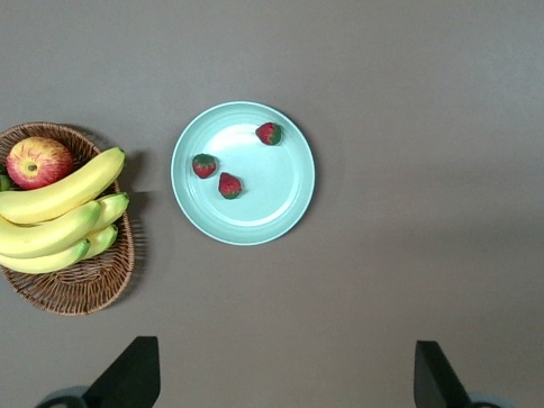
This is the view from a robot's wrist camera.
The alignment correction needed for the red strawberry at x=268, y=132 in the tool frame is 5.2 cm to the left and 11.7 cm up.
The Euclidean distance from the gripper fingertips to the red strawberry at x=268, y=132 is 44.4 cm.
